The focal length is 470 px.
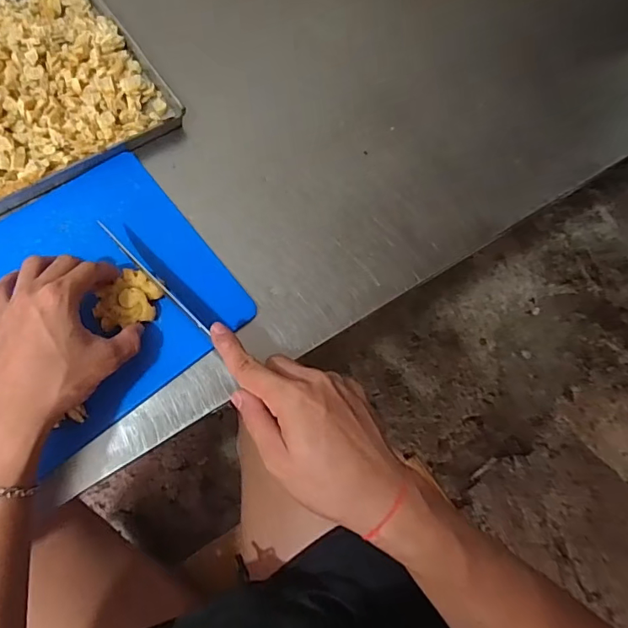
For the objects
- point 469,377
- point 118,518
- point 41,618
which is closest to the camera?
point 41,618

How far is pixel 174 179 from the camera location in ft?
1.593

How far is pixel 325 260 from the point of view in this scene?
49.9 cm

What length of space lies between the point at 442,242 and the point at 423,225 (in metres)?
0.026

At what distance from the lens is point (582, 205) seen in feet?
5.265

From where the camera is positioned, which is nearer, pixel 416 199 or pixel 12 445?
pixel 12 445

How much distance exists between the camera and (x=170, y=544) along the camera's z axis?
1.080 meters

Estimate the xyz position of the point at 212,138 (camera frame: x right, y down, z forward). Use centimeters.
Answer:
(-11.7, -20.5, 50.8)

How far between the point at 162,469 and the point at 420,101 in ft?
3.103

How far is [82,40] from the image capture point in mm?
485

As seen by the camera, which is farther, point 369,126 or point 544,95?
point 544,95

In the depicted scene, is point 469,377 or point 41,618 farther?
point 469,377

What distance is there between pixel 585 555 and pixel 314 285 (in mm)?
1158

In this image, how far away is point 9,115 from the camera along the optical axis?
0.436 m

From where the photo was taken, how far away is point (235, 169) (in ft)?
1.654

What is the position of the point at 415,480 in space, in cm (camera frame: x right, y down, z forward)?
(6.7, 11.2, 37.7)

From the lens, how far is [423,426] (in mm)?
1310

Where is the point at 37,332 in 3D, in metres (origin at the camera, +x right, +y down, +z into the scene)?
(-0.204, 0.014, 0.324)

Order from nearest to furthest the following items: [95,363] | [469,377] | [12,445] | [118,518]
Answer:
[12,445]
[95,363]
[118,518]
[469,377]

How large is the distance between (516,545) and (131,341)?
115.4 cm

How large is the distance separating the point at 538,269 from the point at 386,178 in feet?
3.553

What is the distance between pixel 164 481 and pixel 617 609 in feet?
3.372

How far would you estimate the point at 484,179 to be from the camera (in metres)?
0.572
